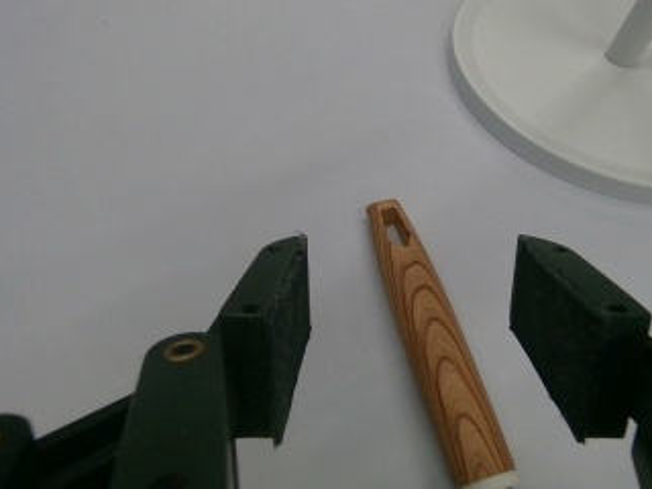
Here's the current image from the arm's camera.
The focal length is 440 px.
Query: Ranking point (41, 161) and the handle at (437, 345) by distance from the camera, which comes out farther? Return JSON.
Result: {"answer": "point (41, 161)"}
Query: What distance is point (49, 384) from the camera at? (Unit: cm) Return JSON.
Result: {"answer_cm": 17.2}
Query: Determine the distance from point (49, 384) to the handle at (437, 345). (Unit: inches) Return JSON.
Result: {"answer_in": 5.6}
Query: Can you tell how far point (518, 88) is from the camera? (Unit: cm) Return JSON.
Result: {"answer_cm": 24.8}
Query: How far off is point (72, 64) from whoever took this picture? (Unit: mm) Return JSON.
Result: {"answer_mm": 271}
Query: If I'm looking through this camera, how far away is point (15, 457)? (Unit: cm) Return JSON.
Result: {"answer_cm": 5.5}
